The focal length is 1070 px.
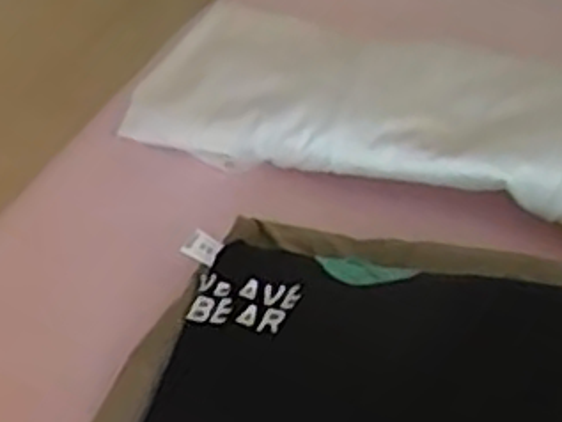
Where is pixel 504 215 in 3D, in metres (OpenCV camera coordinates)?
(0.120, 0.002, 0.571)

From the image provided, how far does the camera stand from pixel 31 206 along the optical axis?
0.624 m

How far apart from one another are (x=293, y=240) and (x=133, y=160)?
0.125 metres

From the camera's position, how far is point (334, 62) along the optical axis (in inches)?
24.83

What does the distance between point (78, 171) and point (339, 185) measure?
150 mm

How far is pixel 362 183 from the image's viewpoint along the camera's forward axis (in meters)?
0.590

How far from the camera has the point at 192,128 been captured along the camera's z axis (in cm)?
62.0

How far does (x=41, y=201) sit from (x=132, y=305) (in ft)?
0.262

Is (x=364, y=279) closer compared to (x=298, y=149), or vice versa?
(x=364, y=279)

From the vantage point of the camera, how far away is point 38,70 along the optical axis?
1849 millimetres

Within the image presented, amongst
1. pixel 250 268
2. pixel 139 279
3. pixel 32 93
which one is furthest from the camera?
pixel 32 93

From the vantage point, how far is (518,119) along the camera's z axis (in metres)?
0.581

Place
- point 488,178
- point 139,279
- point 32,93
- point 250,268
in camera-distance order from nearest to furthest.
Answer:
point 250,268 → point 488,178 → point 139,279 → point 32,93

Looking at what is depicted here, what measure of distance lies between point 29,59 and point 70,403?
1298 millimetres

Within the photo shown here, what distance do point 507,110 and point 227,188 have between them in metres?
0.163

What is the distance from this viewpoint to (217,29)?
27.79 inches

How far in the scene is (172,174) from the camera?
2.022ft

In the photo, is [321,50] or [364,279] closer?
[364,279]

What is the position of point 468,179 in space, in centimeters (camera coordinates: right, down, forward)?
(10.0, -1.7, 56.7)

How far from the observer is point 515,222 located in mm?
570

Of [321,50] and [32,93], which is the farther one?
[32,93]

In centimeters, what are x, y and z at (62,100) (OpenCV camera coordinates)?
(-36.8, -18.7, 182.4)

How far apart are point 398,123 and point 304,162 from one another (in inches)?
2.22
